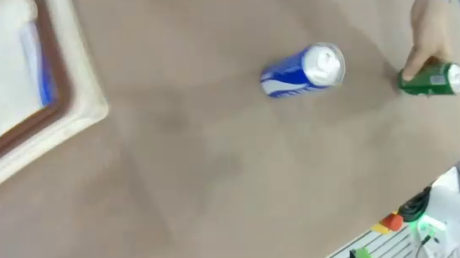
To grasp the blue can at (304, 71), what opening width is needed? In centimeters, please. Round it. Tell me briefly. Just about 4 centimeters.
How far does the green can at (433, 79) lie from the point of view of this shot? In centimeters, please. Round it. Tell me briefly. 42 centimeters, roughly.
